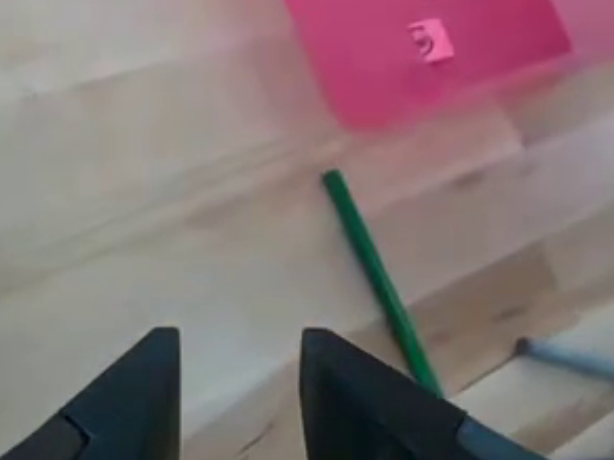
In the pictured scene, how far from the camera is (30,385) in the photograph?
0.227 metres

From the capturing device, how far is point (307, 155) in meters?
0.310

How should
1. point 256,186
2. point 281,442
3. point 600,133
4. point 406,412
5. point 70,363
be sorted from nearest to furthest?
point 406,412 → point 70,363 → point 281,442 → point 256,186 → point 600,133

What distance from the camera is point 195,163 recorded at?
0.281m

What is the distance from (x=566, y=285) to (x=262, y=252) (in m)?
0.167

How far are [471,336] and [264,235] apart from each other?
0.110 metres

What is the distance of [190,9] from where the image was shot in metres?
0.299

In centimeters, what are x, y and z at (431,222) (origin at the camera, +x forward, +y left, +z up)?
(33.4, -5.6, 0.3)

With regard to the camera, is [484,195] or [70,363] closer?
[70,363]

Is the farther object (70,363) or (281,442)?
(281,442)

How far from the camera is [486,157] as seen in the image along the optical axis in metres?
0.361

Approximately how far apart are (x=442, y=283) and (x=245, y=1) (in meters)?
0.158

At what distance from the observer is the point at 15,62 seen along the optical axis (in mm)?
254

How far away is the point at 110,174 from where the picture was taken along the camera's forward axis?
26.2 cm

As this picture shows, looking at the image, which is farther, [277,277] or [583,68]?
[583,68]

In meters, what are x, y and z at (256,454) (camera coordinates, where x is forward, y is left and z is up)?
(0.262, 0.020, -0.087)

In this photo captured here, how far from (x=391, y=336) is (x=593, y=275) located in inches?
5.13

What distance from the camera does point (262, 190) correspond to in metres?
0.294

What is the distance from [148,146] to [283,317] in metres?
0.089

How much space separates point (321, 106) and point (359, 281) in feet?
0.269

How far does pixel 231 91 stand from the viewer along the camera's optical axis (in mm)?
299

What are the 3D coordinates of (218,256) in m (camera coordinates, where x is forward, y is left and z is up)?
(0.276, 0.037, -0.011)

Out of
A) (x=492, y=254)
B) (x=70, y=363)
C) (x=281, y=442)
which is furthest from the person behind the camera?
(x=492, y=254)
